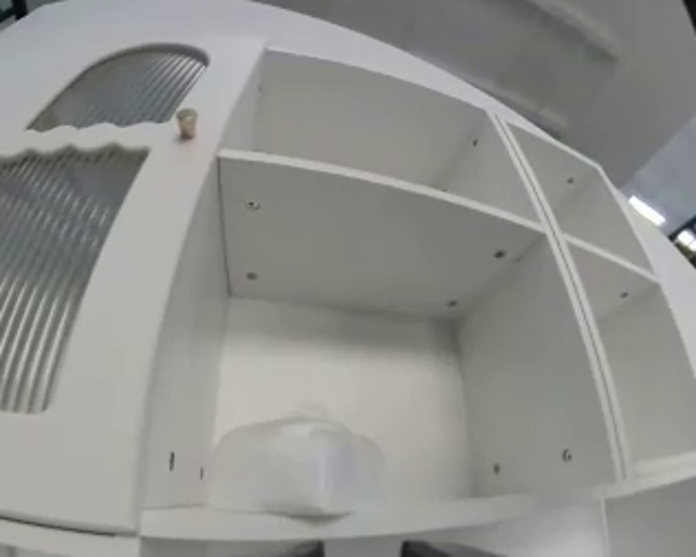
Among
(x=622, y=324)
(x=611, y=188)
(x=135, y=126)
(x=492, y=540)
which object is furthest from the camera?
(x=611, y=188)

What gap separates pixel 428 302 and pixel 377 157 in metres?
0.33

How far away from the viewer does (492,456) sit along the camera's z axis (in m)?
0.40

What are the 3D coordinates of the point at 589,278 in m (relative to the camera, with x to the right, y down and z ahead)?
(0.382, -0.020, 0.470)

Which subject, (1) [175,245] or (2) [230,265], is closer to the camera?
(1) [175,245]

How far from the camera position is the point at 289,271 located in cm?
46.9

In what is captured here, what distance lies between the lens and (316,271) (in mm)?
473

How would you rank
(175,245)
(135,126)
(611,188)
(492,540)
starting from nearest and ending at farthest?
(175,245)
(135,126)
(492,540)
(611,188)

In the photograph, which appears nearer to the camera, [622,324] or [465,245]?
[465,245]

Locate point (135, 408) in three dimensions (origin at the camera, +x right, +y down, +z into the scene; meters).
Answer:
(-0.124, 0.068, 0.162)

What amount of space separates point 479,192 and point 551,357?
339 mm

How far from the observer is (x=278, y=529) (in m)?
0.15

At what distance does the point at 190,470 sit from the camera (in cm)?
25.1

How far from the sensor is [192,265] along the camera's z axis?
0.27 metres

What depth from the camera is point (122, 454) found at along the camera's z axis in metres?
0.14

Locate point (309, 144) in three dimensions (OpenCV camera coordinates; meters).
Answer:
(-0.074, -0.263, 0.658)

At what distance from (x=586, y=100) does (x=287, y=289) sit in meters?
5.85

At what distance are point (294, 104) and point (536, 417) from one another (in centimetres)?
62.6

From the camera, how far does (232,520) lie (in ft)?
0.49

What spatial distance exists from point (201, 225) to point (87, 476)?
0.725 feet

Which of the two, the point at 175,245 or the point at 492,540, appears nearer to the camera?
the point at 175,245

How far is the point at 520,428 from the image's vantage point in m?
0.36

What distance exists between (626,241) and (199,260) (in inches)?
28.21
